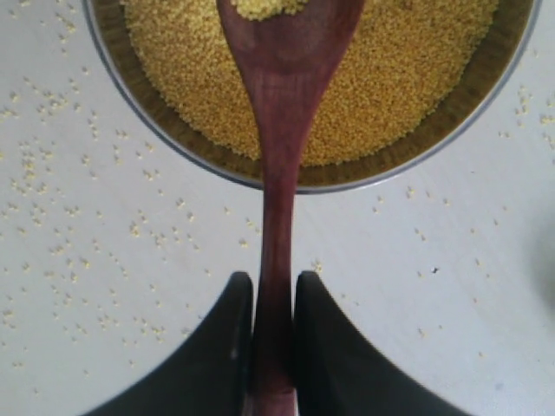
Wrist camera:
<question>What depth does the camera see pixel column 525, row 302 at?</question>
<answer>0.222 m</answer>
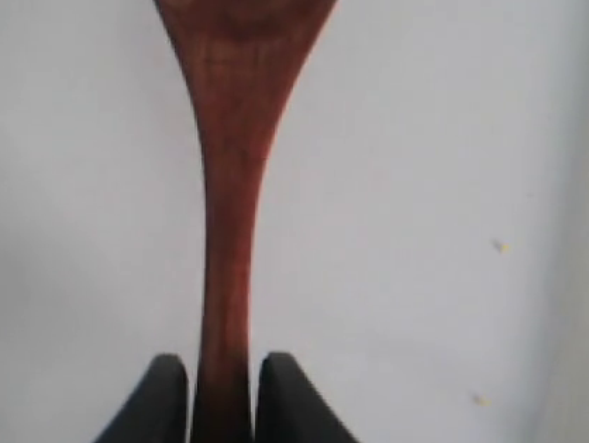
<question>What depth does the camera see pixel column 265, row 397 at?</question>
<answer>0.105 m</answer>
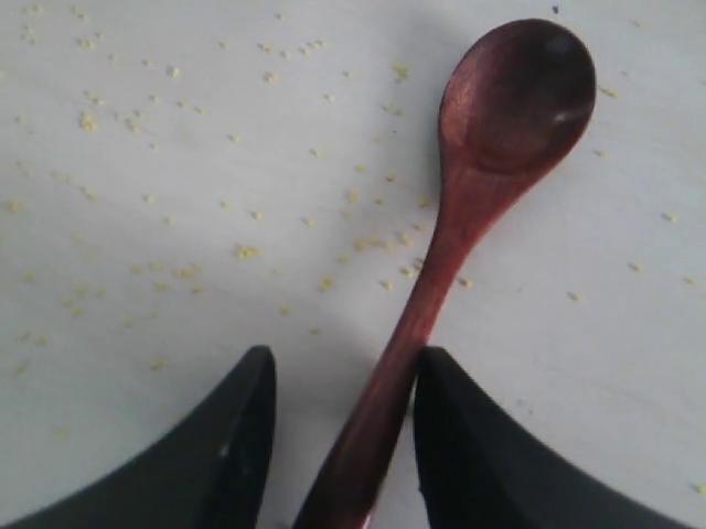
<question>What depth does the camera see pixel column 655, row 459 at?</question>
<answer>0.133 m</answer>
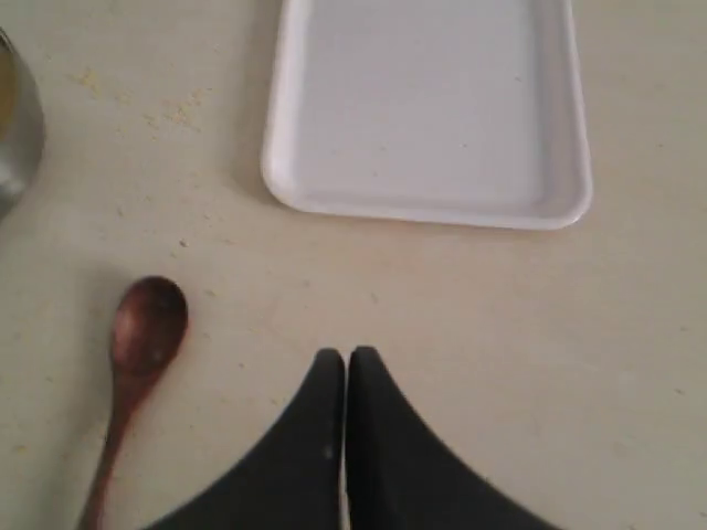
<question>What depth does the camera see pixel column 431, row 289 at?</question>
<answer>0.313 m</answer>
